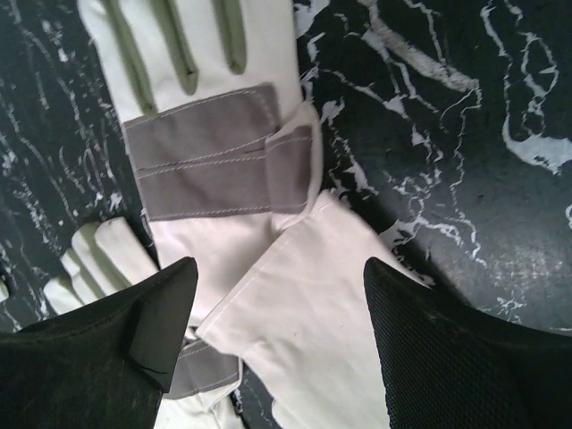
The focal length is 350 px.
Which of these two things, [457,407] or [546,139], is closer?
[457,407]

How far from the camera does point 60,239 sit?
0.329 m

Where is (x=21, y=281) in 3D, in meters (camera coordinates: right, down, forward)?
(-0.296, 0.071, 0.386)

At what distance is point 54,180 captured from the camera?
11.93 inches

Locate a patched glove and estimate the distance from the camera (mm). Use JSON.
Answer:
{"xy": [206, 152], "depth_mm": 223}

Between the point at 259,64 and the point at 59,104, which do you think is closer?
the point at 259,64

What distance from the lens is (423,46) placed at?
0.163 metres

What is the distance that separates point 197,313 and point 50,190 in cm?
17.7

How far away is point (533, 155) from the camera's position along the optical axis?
0.528ft

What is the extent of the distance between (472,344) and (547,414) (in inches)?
0.59

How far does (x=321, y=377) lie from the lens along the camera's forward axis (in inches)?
9.07

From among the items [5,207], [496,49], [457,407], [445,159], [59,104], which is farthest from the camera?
[5,207]

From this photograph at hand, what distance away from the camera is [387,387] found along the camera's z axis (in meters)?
0.116

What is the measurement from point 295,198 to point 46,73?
227 millimetres

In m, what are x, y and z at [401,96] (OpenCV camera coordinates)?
(0.057, -0.061, 0.174)

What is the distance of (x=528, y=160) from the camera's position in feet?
0.532

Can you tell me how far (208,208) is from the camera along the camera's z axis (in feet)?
0.774

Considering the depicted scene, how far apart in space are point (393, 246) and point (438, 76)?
0.301 feet
